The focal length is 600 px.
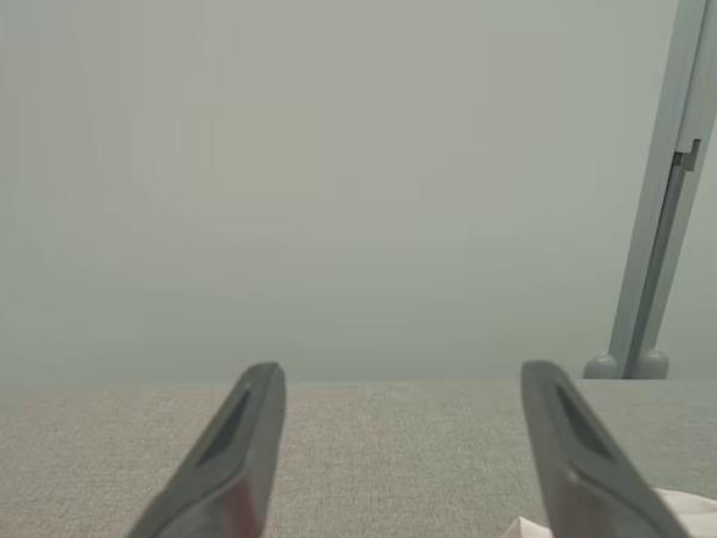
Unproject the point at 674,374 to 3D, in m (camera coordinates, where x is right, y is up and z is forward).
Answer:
(0.414, -0.137, 0.739)

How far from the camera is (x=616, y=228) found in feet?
2.19

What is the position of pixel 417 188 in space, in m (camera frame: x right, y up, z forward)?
(0.064, 0.085, 0.655)

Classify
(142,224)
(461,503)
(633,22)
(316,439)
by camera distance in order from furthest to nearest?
(142,224)
(633,22)
(316,439)
(461,503)

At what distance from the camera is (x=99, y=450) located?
1.157ft

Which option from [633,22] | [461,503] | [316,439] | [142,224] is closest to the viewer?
[461,503]

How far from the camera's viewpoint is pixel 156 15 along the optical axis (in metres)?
0.60

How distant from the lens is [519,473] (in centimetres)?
31.0

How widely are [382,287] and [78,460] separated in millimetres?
407

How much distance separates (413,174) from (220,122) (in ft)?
0.66

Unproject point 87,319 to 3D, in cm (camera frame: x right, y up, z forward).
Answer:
(-30.9, -6.0, 71.1)

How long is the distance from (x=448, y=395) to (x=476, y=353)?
1.056 ft

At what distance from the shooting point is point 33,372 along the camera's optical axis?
0.73 meters

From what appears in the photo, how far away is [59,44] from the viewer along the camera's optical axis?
2.014ft

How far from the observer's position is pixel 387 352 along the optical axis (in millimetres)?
722

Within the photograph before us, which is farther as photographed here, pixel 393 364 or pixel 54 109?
pixel 393 364

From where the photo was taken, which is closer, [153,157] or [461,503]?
[461,503]

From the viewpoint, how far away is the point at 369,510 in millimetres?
287

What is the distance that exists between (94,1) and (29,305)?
331 mm

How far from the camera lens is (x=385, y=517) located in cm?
28.1

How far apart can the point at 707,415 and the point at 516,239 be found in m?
0.34

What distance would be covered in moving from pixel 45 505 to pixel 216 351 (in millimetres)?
420
